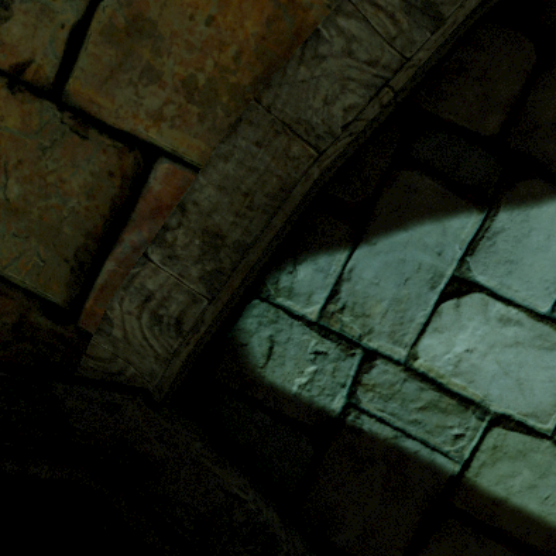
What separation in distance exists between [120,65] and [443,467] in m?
1.82

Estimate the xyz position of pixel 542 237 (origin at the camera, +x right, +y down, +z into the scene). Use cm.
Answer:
(90, -13, 164)

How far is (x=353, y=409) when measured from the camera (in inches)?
65.1

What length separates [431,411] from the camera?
5.46ft

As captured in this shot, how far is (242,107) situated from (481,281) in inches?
40.2

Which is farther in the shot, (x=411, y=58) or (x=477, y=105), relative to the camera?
(x=477, y=105)

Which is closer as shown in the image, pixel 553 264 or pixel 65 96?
pixel 65 96

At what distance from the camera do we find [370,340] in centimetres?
164

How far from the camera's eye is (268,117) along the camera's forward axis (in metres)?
1.53

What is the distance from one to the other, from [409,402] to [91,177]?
1391 mm

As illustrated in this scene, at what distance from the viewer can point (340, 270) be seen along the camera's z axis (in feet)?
5.36

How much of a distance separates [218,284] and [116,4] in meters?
1.00

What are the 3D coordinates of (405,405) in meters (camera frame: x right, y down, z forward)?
(0.46, 0.47, 1.66)

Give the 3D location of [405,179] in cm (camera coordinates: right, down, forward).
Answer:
(44, -34, 162)

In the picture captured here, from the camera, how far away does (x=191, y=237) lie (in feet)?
5.05

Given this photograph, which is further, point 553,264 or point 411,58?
point 553,264

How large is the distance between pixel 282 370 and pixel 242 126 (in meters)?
0.86

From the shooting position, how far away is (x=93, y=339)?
155cm

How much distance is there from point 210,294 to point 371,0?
1.08 metres

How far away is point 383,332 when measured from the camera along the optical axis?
5.38 ft

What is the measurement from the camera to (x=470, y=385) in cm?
165
